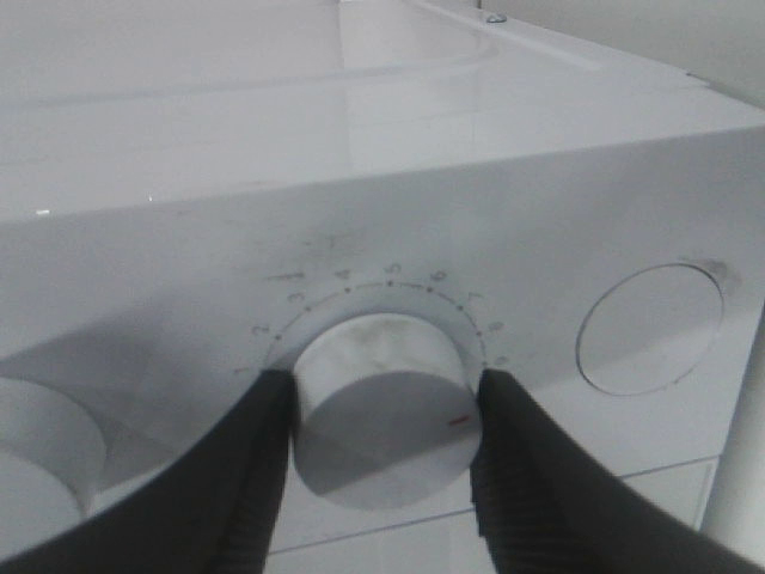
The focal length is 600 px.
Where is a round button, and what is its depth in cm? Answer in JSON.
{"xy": [652, 329], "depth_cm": 13.3}
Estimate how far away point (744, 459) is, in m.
0.171
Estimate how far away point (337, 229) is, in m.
0.105
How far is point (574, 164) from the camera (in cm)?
11.1
